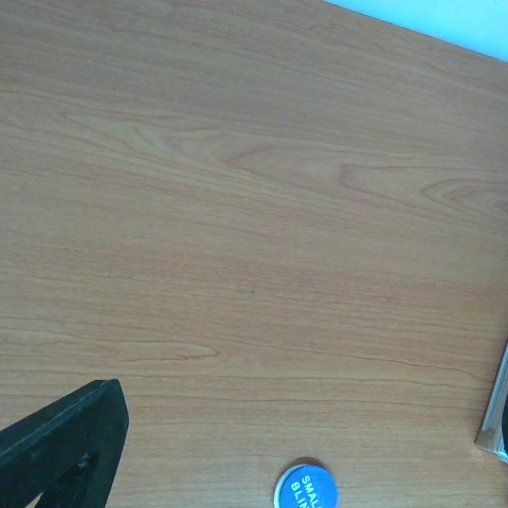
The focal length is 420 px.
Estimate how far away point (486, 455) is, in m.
0.38
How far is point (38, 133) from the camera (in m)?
0.33
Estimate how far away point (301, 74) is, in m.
0.41
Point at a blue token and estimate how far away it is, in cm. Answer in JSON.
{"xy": [307, 486], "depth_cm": 31.9}
